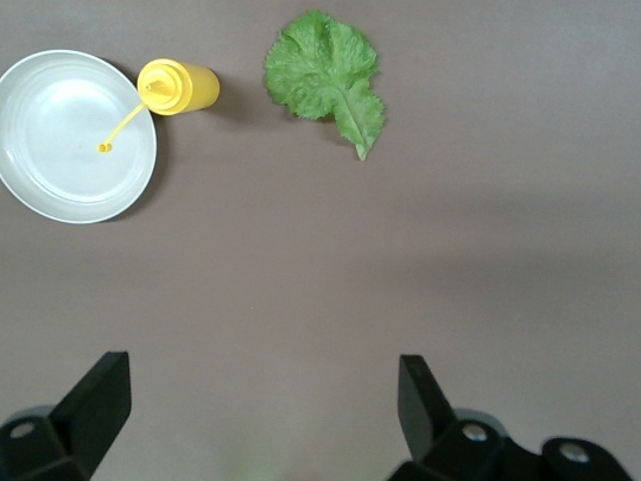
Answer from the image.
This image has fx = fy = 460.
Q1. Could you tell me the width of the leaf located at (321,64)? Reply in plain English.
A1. Probably around 14.4 cm.

